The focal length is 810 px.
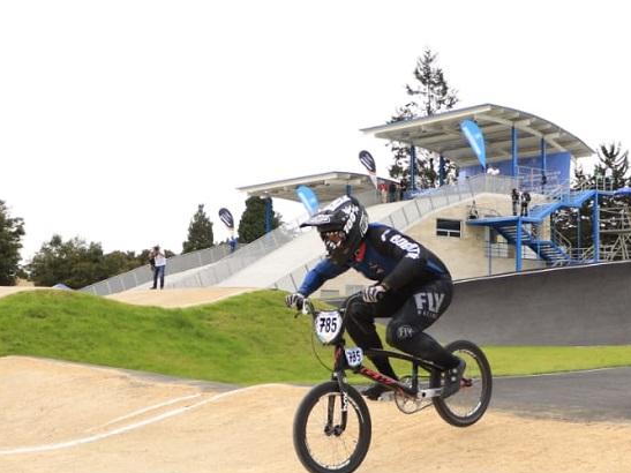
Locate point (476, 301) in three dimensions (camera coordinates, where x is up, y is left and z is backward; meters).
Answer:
(-2.60, -6.46, -32.19)

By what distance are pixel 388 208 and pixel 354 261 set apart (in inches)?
1748

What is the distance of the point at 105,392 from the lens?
13.1 m

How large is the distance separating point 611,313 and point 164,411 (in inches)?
813

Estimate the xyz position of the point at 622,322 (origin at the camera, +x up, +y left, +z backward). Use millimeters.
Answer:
(-2885, -10312, -26898)

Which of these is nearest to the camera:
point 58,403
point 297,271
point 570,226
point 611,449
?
point 611,449

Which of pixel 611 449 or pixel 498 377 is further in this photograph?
pixel 498 377

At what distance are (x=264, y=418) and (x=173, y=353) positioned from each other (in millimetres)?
14150

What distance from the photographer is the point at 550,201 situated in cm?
5223

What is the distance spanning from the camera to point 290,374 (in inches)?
826

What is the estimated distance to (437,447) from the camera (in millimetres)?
7111

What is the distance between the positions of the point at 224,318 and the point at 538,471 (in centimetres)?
2103

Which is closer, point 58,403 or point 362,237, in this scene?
point 362,237

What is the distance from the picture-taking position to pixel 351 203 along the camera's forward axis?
6.73m

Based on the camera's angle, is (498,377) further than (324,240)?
Yes

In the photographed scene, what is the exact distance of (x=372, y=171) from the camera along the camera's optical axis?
54371mm

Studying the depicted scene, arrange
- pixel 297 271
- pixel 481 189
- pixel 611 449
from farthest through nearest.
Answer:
pixel 481 189
pixel 297 271
pixel 611 449

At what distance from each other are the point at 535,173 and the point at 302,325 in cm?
3639

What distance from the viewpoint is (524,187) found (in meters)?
54.4

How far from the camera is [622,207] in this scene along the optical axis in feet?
195

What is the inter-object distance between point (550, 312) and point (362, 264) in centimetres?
2385

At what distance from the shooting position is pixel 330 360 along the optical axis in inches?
955

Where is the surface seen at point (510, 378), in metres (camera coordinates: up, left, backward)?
(-2.29, -3.14, -12.93)
